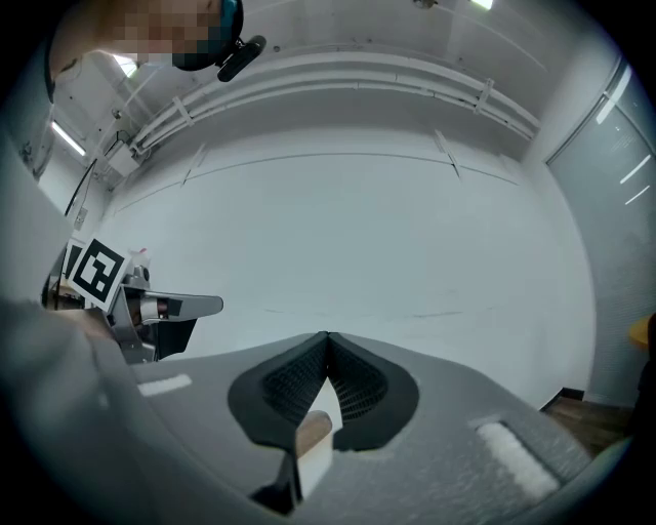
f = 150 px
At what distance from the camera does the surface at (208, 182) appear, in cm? It's 106.5 cm away.
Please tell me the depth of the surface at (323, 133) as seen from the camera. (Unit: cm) 113.6 cm from the camera.
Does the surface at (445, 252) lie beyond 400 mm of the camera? Yes.
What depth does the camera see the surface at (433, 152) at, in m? That's 0.945 m.
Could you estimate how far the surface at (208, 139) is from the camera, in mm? The surface at (208, 139) sits about 1368 mm away.
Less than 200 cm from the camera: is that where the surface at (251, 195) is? Yes.
